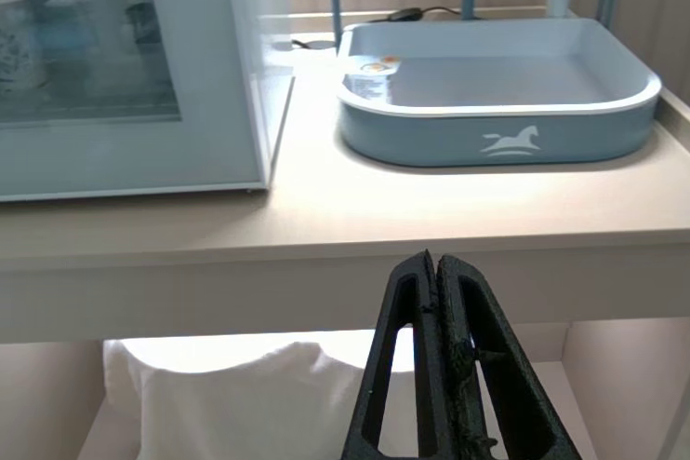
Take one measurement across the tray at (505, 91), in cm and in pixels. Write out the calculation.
Actual size ≈ 32.1 cm
Edges: (339, 96), (660, 88)
Size in pixels = √((660 − 339)² + (96 − 88)²) = 321 px
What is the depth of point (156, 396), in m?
0.77
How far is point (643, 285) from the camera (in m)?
0.54
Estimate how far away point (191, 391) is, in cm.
76.0
